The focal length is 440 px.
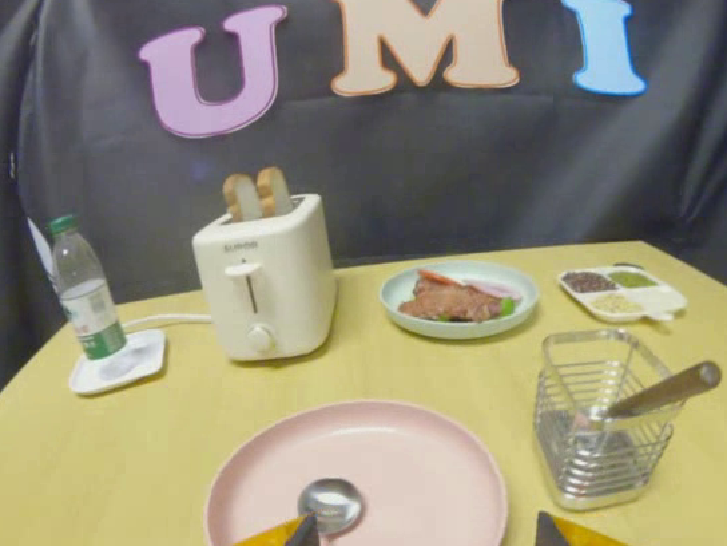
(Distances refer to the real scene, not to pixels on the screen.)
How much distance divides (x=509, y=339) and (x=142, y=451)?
429 mm

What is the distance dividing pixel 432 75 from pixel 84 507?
90.5cm

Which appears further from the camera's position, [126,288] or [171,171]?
[126,288]

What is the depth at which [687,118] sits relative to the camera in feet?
2.28

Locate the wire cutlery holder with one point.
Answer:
[596,422]

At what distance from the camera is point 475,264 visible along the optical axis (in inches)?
25.89

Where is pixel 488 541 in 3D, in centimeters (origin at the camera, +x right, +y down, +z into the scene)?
(7.2, 18.6, 21.0)

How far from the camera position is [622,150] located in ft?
2.52

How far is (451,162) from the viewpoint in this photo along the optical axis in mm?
824

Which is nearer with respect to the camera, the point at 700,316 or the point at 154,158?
the point at 700,316

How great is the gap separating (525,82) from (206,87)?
0.62m

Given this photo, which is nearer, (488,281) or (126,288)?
(488,281)

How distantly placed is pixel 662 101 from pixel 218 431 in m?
1.03

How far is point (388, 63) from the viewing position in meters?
0.76

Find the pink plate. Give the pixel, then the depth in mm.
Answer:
(425, 482), 280 mm

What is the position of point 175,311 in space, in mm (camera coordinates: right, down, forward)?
(-324, 60, 703)

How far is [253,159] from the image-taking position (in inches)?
32.64

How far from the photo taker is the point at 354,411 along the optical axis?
1.150 ft

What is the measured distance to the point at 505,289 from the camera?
586mm
